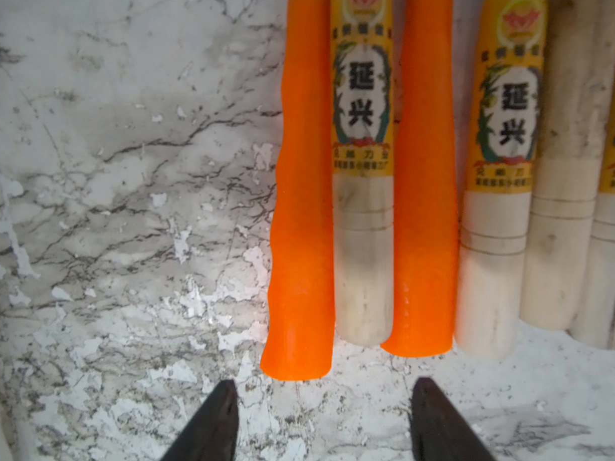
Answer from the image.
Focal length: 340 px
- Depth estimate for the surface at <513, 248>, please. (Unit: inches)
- 4.9 inches.
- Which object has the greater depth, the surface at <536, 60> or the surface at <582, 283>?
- The surface at <582, 283>.
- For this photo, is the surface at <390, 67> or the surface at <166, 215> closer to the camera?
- The surface at <390, 67>.
